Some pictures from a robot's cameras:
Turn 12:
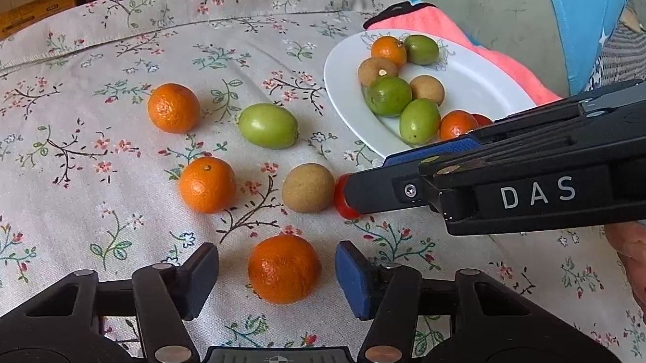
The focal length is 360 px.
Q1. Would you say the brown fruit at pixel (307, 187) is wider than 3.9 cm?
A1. no

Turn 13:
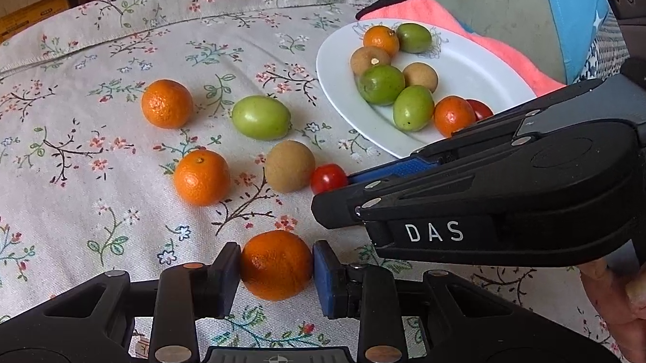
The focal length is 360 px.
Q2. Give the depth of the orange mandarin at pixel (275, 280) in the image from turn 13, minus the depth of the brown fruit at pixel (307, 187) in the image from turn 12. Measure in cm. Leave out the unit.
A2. -4.5

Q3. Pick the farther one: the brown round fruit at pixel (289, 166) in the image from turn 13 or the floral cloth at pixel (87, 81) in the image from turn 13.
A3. floral cloth

